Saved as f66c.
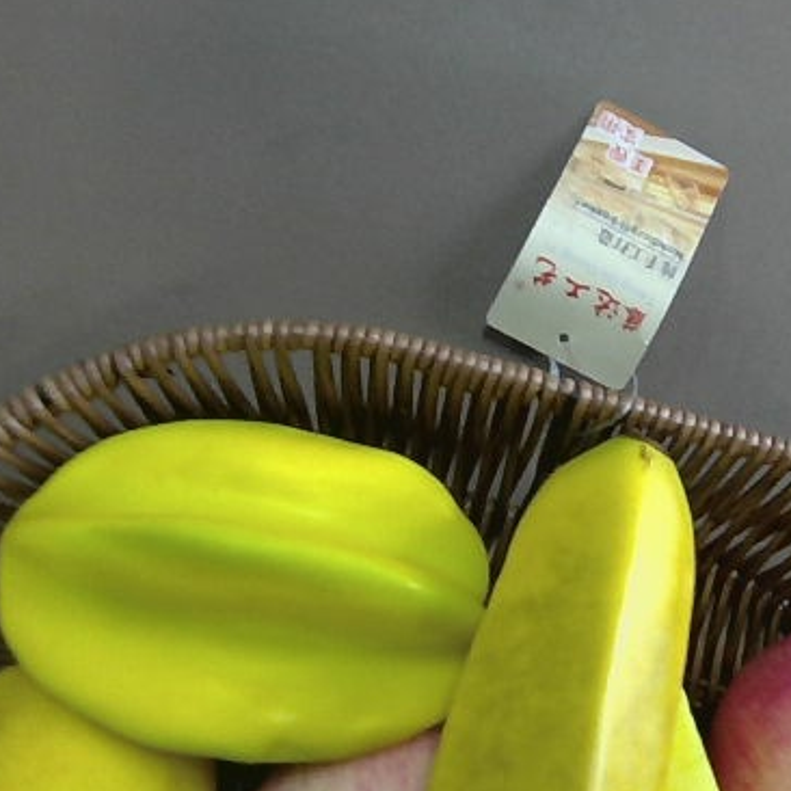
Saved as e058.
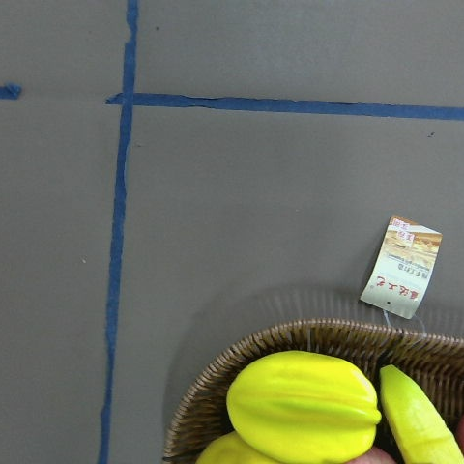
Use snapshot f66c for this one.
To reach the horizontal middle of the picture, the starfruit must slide right.
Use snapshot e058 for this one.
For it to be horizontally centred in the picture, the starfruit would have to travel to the left.
